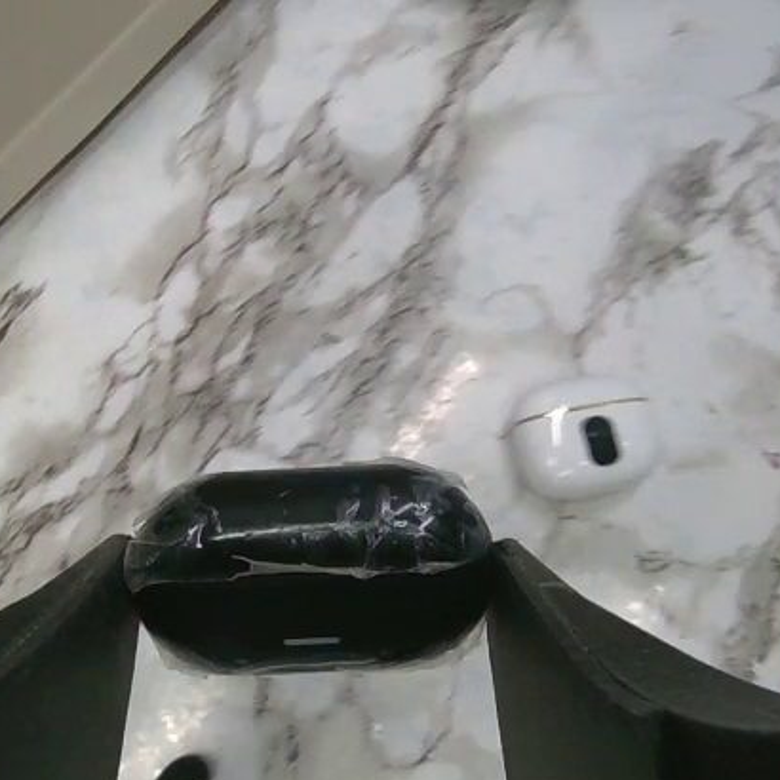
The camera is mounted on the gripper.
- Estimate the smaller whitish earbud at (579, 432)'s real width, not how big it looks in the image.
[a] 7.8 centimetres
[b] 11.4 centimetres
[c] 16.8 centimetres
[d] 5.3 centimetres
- d
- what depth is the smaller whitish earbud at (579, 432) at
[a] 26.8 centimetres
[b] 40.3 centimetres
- a
